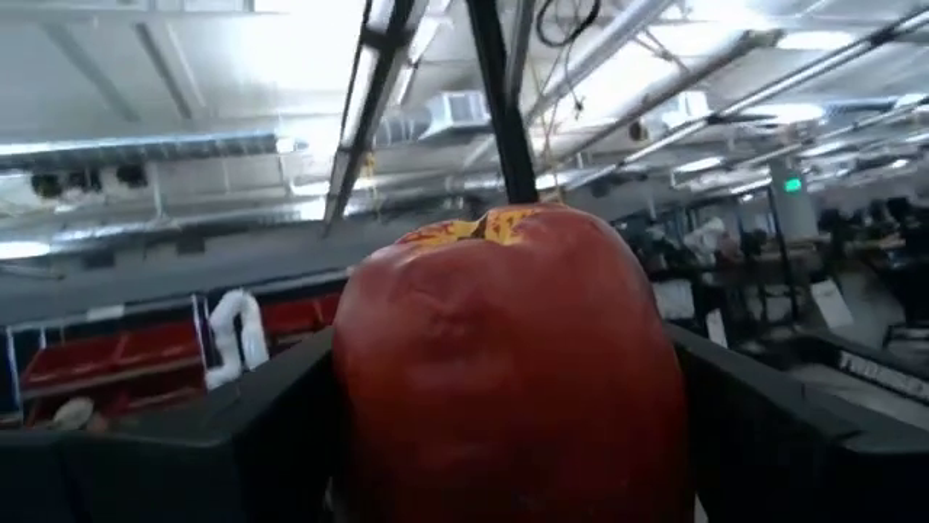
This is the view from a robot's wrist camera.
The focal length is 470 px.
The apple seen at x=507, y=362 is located 3.6 centimeters from the end effector's fingertips.
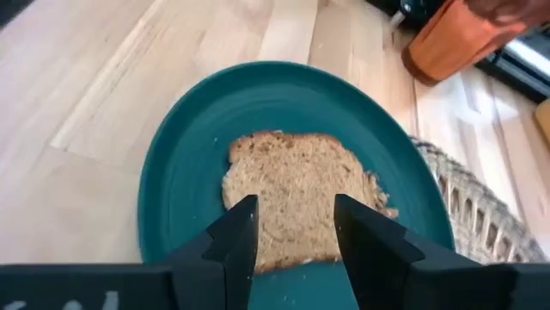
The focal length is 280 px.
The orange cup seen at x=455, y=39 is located 29.0 centimeters from the end effector's fingertips.
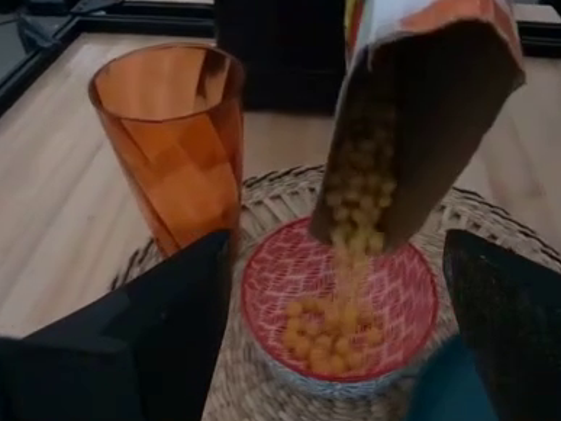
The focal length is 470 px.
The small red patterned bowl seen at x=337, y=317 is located 18.4 centimeters from the end effector's fingertips.
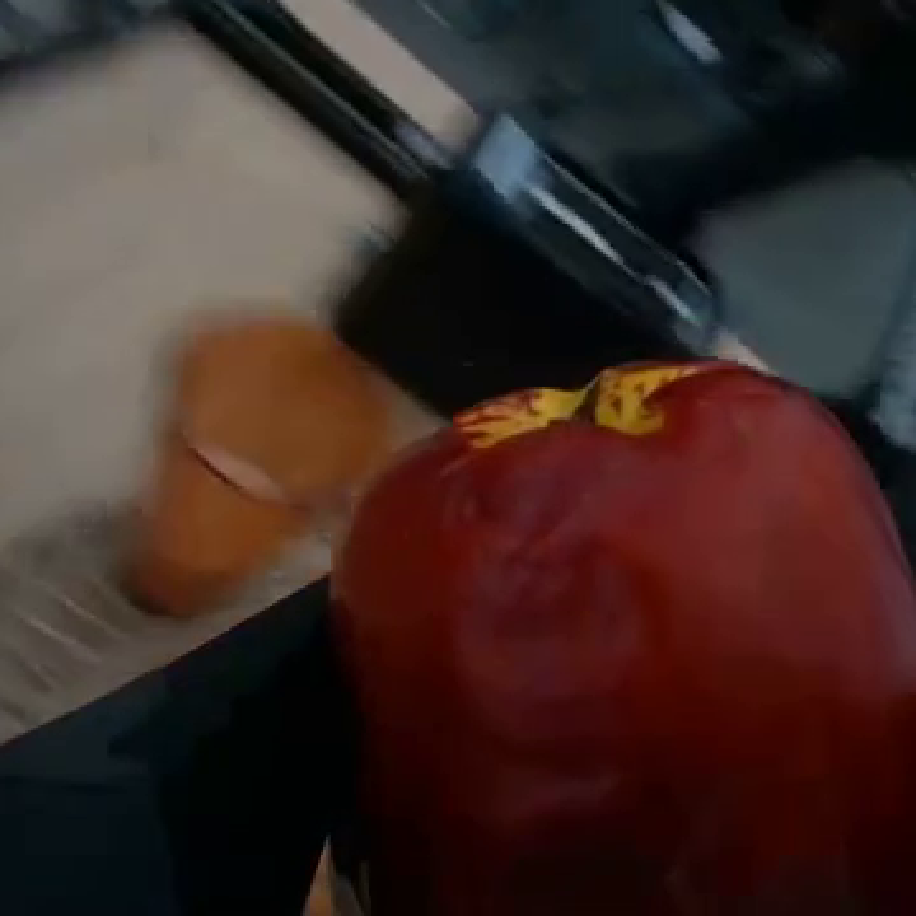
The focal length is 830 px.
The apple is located 3.7 centimeters from the end effector's fingertips.
